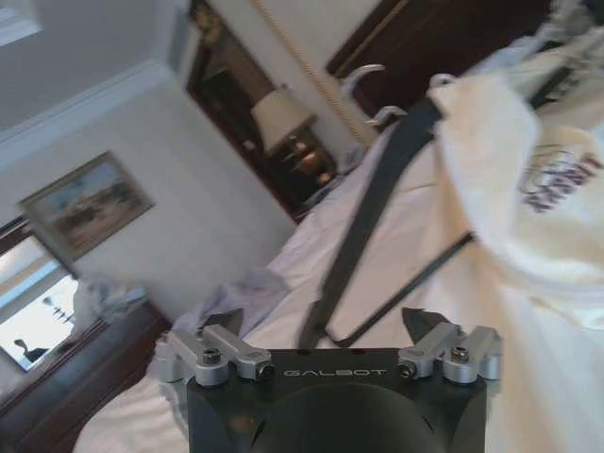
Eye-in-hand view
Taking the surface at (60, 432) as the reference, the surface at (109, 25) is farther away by 0.39 m.
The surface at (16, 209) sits 2.85 m from the camera.
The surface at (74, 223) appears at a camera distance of 3.01 m.
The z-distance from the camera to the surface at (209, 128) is 3.68 m.
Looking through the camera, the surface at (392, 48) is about 1.89 m away.
